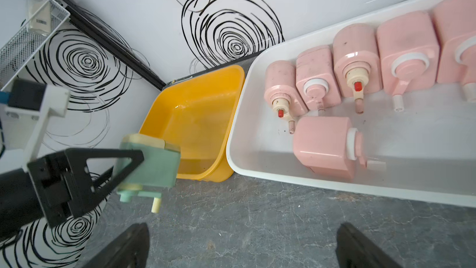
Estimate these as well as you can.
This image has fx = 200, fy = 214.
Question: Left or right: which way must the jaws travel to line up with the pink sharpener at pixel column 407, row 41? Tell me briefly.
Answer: Right, that's it.

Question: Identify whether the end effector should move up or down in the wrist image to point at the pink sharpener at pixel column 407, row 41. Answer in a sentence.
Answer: It's up.

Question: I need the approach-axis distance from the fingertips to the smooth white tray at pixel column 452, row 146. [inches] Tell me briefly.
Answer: Still 5.0 inches.

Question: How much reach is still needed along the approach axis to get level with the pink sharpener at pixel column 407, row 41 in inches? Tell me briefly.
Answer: Approximately 7.2 inches.

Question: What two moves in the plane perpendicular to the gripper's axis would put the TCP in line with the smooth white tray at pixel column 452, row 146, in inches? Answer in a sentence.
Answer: The gripper should go 9.5 inches right and 1.4 inches down.

